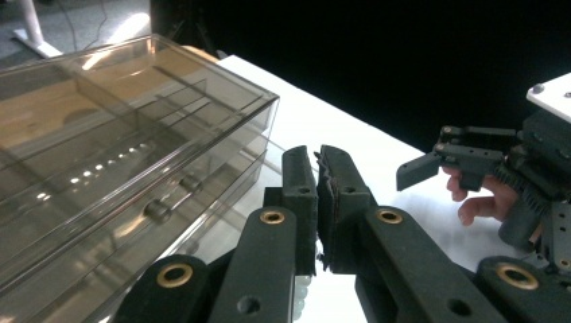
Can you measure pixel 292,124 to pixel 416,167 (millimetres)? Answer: 188 millimetres
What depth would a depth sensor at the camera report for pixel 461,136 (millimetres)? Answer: 251 millimetres
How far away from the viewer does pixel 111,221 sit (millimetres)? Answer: 133 millimetres
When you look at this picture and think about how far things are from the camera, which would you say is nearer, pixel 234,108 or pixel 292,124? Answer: Pixel 234,108
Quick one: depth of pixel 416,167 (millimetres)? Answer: 244 millimetres
